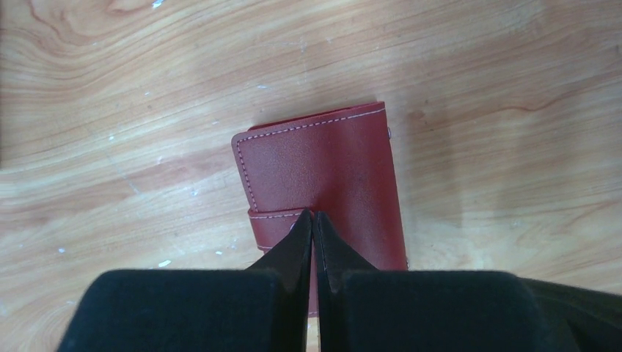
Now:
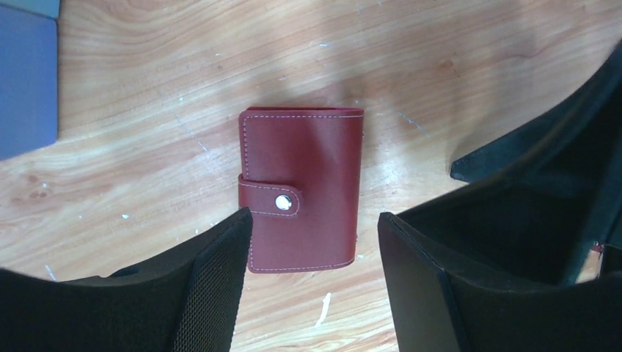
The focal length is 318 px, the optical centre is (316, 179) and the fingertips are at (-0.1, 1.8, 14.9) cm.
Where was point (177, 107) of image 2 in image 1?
[108, 146]
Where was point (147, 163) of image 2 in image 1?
[80, 200]
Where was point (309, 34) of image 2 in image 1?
[244, 74]
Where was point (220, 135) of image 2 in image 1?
[151, 178]
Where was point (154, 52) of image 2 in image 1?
[84, 88]
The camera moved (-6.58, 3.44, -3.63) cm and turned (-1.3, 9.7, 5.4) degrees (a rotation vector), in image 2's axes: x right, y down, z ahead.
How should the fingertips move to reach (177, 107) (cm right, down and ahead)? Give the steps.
In image 1: (108, 146)
Lens distortion: small
Corrected for the turn = (108, 146) rotated by (1.3, -9.7, -5.4) degrees = (17, 159)
Disparity in x = 17 - 177 = -160 px
Pixels from centre = 17 - 316 = -299 px
Depth = (focal length * move right - pixels from centre * move ahead) / disparity = (318 * (-6.58) - (-299) * (-3.63)) / (-160) = (-2092.44 - 1085.37) / (-160) = -3177.81 / (-160) = 19.9 cm
Right of the camera = (x - centre x) * depth / focal length = (177 - 316) * 19.9 / 318 = -8.7 cm
Down from the camera = (y - centre y) * depth / focal length = (107 - 179) * 19.9 / 318 = -4.5 cm
From the fingertips = (right, down, depth) - fingertips = (-8.7, -4.5, 19.9) - (-0.1, 1.8, 14.9) = (-8.6, -6.3, 5.0) cm
Between the fingers? no
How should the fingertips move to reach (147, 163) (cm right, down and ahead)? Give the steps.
In image 1: (80, 200)
Lens distortion: small
Corrected for the turn = (80, 200) rotated by (1.3, -9.7, -5.4) degrees = (-12, 224)
Disparity in x = -12 - 147 = -159 px
Pixels from centre = -12 - 316 = -328 px
Depth = (focal length * move right - pixels from centre * move ahead) / disparity = (318 * (-6.58) - (-328) * (-3.63)) / (-159) = (-2092.44 - 1190.64) / (-159) = -3283.08 / (-159) = 20.6 cm
Right of the camera ≈ -11.1 cm
Down from the camera ≈ -1.1 cm
From the fingertips = (right, down, depth) - fingertips = (-11.1, -1.1, 20.6) - (-0.1, 1.8, 14.9) = (-11.0, -2.9, 5.7) cm
Between the fingers? no
